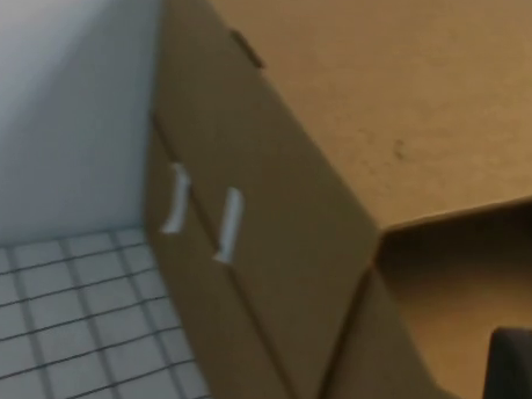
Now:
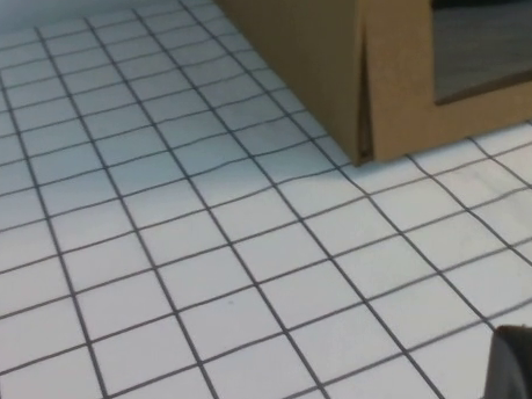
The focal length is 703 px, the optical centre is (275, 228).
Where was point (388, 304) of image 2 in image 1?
out of view
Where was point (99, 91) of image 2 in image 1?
[12, 378]
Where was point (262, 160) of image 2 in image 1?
out of view
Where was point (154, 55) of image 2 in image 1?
[75, 324]
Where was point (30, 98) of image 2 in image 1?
out of view
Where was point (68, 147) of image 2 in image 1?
out of view
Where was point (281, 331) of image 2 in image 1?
out of view
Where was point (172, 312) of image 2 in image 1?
out of view
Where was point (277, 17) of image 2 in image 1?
[203, 343]
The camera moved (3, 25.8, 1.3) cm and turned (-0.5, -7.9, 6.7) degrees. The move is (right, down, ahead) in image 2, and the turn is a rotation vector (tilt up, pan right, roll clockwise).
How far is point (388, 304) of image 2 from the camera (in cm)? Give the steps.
Same point in image 1: out of view, so can't triangulate
Depth ~ 39.1 cm
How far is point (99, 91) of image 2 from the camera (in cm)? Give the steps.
Same point in image 1: (12, 378)
Lens distortion: small
Corrected for the turn = (12, 378) rotated by (0.5, 7.9, -6.7) degrees = (136, 389)
Parallax in y = 389 - 91 = 298 px
Pixels from centre = 389 - 228 = 161 px
Depth = (focal length * move down - pixels from centre * move ahead) / parallax = (703 * 25.8 - 161 * 1.3) / 298 = (18137.4 - 209.3) / 298 = 17928.1 / 298 = 60.2 cm
